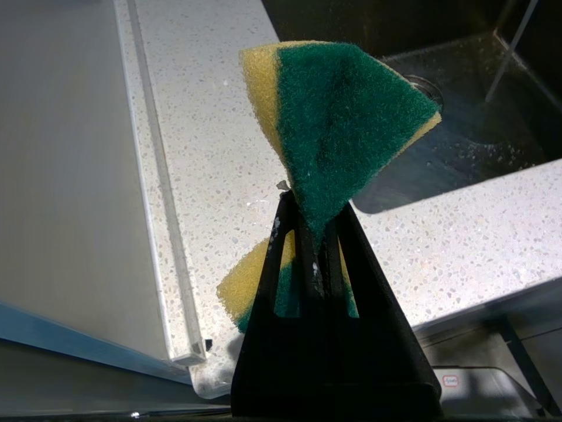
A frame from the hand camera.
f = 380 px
<question>Let me know the depth of point (202,248). Give it in centimetres. Say it as you would aloud.</question>
<answer>Thirty-two centimetres</answer>
<question>does point (549,252) exceed 10 centimetres in distance from the camera
Return a boolean.</question>
<answer>True</answer>
<question>Which is nearest the camera out of point (449,162) and point (196,85)?</question>
<answer>Point (196,85)</answer>
